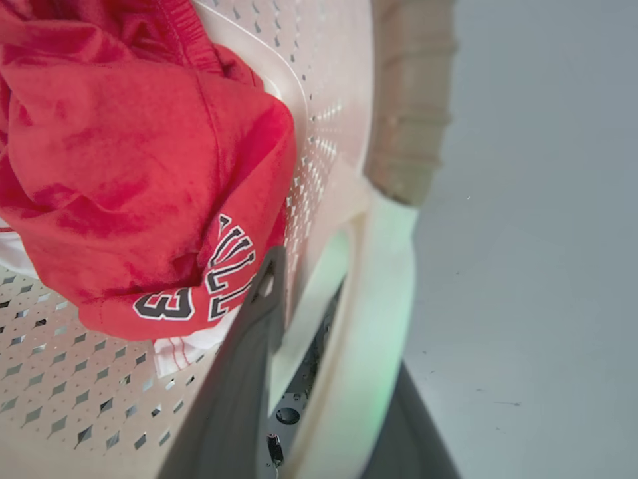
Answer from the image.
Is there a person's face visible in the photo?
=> No, there is no face in view.
Let me know the depth of pixel <84, 65>. In metres, please. Round it. Tell me briefly.
=> 0.10 metres.
Quick one: depth of the point located at <110, 166>, in metres? Round it. Tell me briefly.
=> The point located at <110, 166> sits about 0.11 metres away.
What's the range from the camera to pixel <12, 101>, in metres? Round it. Tell me briefly.
=> About 0.11 metres from the camera.
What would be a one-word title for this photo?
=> Laundry
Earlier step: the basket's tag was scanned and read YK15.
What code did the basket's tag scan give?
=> It read YK15.
Pixel <106, 277> or pixel <13, 154>: which one is nearer the camera? Tell me briefly.
=> Pixel <13, 154>, it seems.
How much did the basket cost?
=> The photo can't show what the basket cost, so I can't tell.
